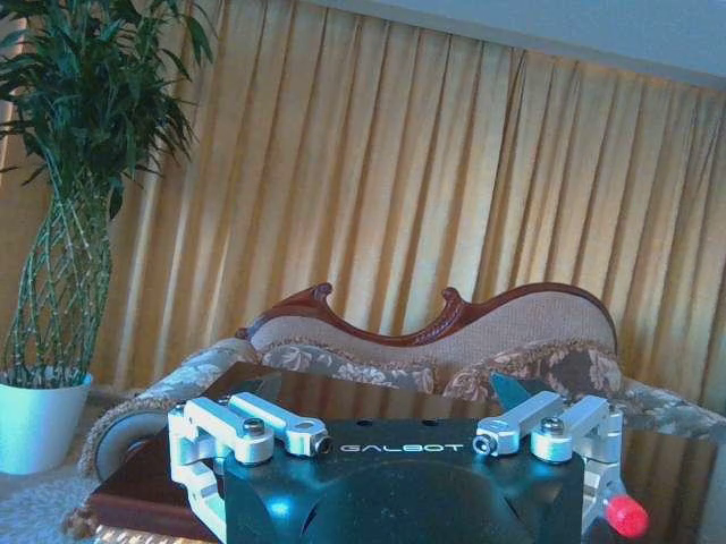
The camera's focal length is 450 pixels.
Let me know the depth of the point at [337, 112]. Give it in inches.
97.3 inches
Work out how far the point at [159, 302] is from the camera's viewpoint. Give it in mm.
2452 millimeters
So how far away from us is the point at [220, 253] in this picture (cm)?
248.0 centimeters
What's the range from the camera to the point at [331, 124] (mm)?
2474 millimeters
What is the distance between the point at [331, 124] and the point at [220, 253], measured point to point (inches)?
37.3 inches
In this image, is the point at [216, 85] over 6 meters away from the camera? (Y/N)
N
